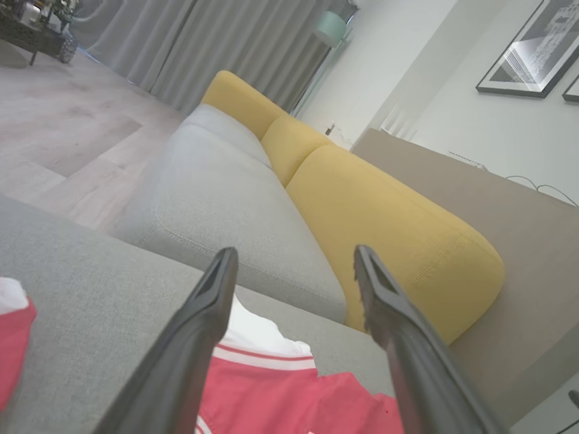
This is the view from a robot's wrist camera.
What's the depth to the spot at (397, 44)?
84.5 in
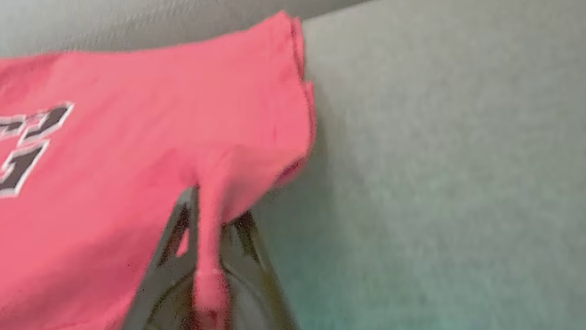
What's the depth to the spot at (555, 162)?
6.3 in
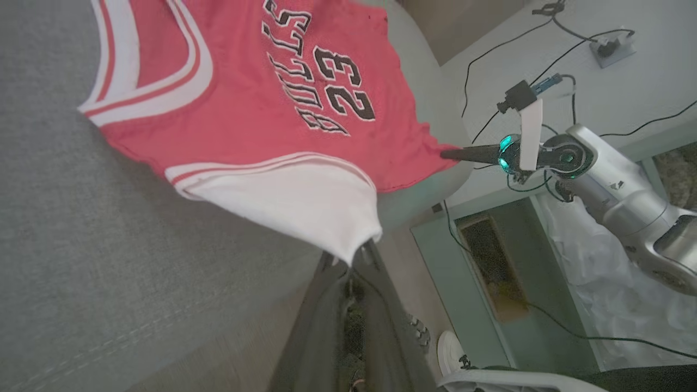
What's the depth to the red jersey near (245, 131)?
7.7 in
